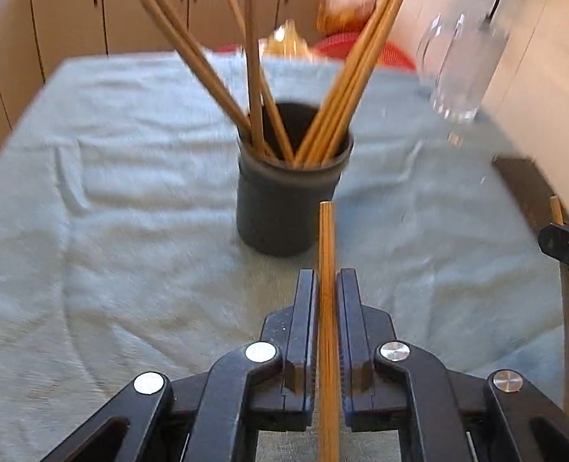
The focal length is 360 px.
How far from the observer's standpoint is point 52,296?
24.3cm

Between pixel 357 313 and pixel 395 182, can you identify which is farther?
pixel 395 182

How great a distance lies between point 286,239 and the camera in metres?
0.28

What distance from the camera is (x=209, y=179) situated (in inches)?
13.55

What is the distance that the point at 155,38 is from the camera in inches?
50.37

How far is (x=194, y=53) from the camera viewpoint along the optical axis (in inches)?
6.65

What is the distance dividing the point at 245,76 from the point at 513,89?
20.15 inches

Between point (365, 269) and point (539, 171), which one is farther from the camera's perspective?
point (539, 171)

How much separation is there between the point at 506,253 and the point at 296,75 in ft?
1.24

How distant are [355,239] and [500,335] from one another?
158 mm

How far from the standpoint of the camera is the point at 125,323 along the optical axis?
24.3cm

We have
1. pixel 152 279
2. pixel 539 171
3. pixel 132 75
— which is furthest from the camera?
pixel 132 75

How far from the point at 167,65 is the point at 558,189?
67.0 centimetres

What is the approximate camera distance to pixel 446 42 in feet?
1.43

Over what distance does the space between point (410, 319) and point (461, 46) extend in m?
0.39

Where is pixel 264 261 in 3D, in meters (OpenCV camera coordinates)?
(-0.017, 0.025, 0.295)

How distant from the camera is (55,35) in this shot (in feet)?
3.80

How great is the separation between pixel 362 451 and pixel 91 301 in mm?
219

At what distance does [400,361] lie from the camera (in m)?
0.08

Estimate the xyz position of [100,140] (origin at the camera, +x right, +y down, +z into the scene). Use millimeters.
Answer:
(-208, -94, 359)

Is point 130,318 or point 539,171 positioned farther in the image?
point 539,171

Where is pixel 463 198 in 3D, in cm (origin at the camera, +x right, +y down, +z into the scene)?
(19.9, -3.3, 37.1)

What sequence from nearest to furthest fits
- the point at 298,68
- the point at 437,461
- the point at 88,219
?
the point at 437,461 → the point at 88,219 → the point at 298,68
